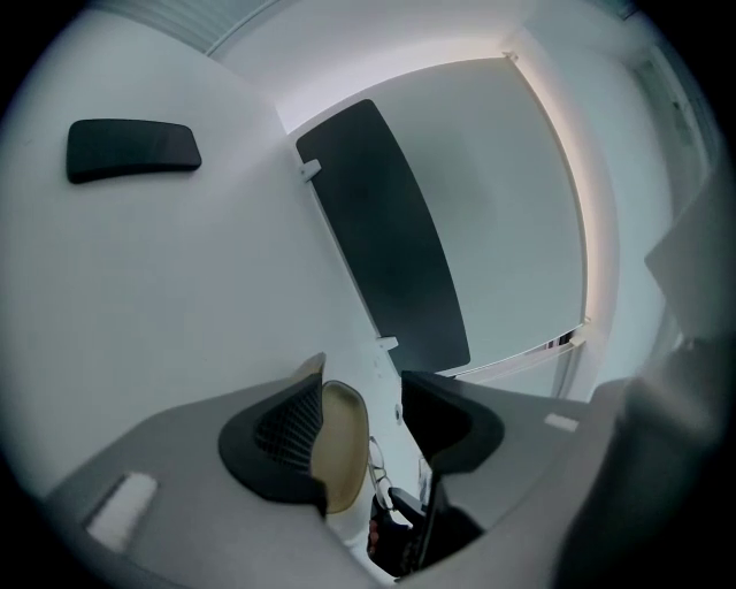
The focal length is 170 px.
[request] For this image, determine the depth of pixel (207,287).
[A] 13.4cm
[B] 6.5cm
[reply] A
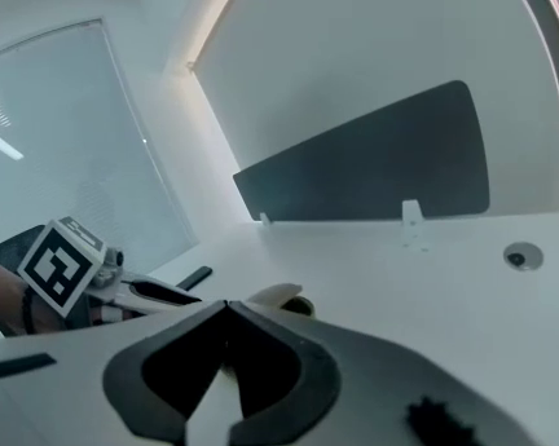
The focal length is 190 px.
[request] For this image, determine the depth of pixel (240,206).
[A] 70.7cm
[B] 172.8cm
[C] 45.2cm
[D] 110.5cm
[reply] D
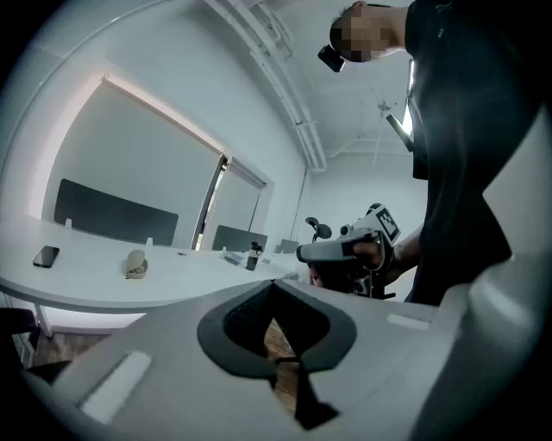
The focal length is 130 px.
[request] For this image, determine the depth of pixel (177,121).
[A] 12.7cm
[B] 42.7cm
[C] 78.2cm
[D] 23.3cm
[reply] C
